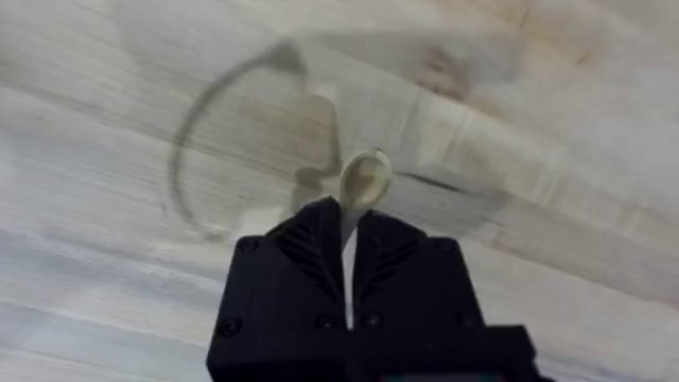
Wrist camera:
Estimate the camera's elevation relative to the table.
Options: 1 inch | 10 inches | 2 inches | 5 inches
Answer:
10 inches
